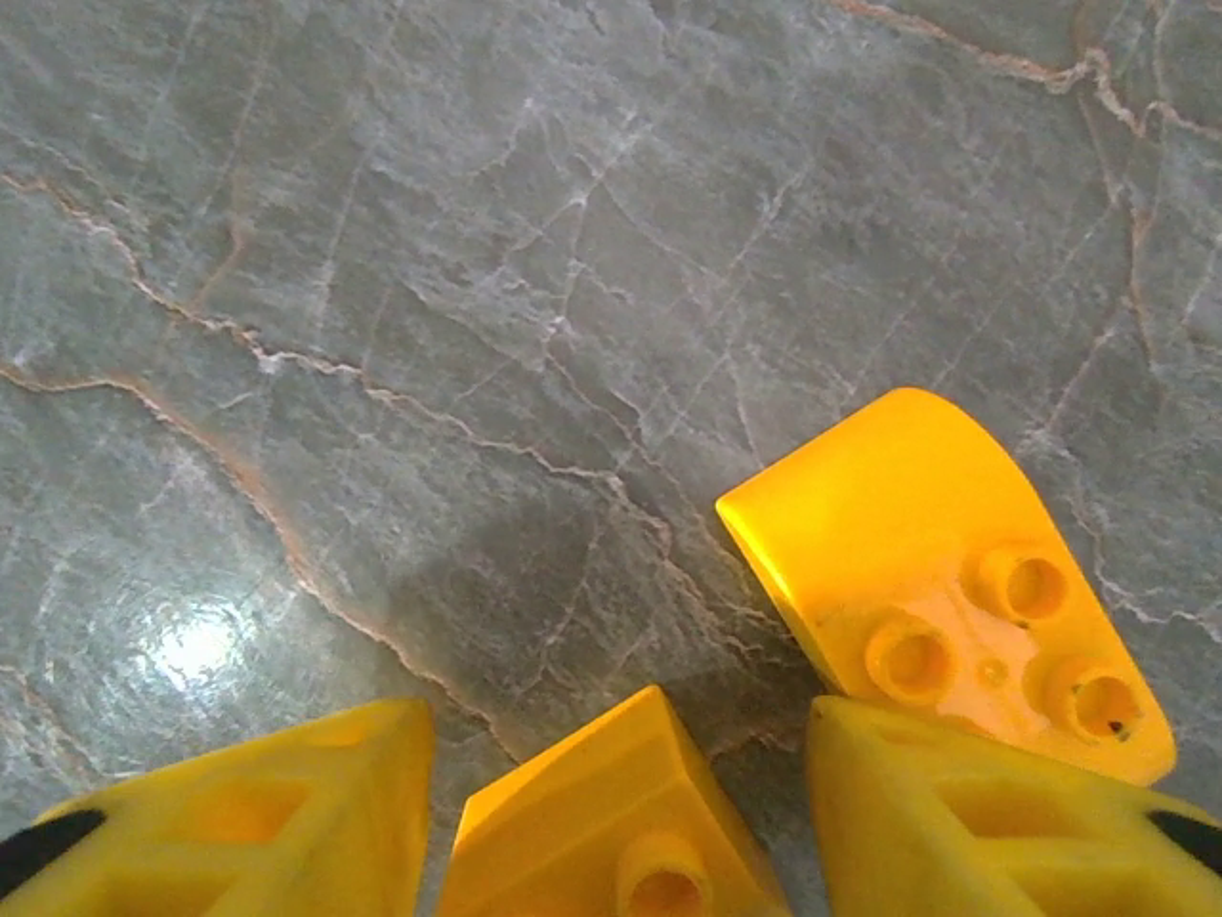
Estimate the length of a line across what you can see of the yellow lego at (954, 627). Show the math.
Real size ≈ 3.0 cm
Endpoints: (847, 695), (1069, 556)
Apparent size = √((1069 - 847)² + (695 - 556)²) = 262 px
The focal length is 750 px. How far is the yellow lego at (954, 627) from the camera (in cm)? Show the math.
Distance from the camera = focal length · real size / apparent size = 750 · 3.0 / 262 = 8.6 cm
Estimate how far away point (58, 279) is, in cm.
9.9
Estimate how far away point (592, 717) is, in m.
0.104
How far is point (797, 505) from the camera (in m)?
0.093
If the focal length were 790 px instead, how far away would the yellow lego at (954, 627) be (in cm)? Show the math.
Distance from the camera = focal length · real size / apparent size = 790 · 3.0 / 262 = 9.0 cm
